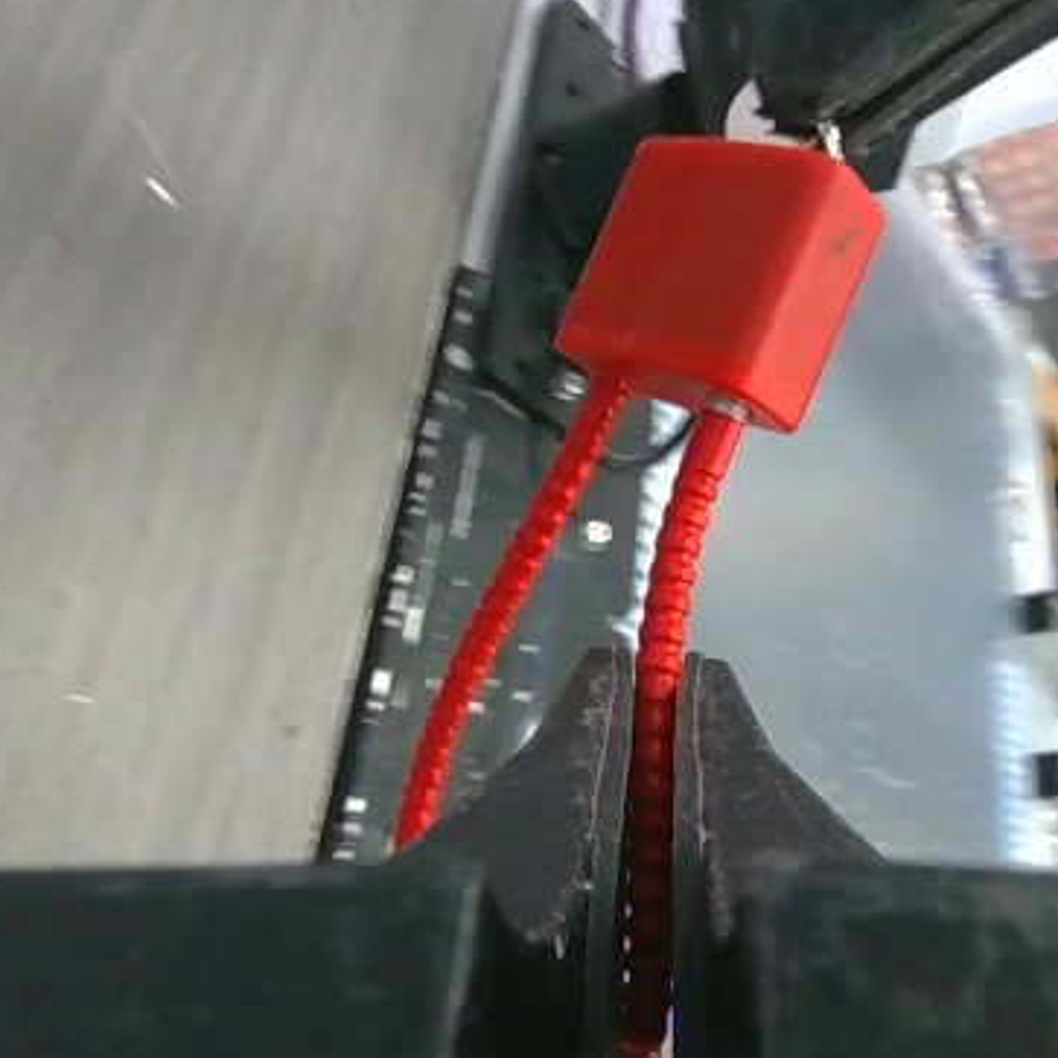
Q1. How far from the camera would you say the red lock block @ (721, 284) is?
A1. 130 mm, roughly.

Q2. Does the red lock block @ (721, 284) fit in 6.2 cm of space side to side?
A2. Yes

